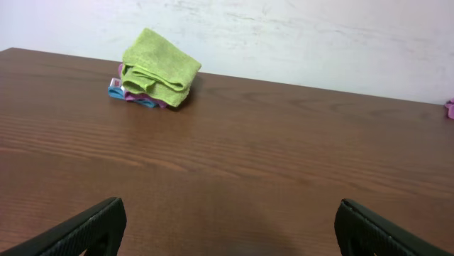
The width of the green cloth at (159, 70) is 133 mm.
Relative to the camera, the green cloth at (159, 70) sits at a depth of 405 mm.
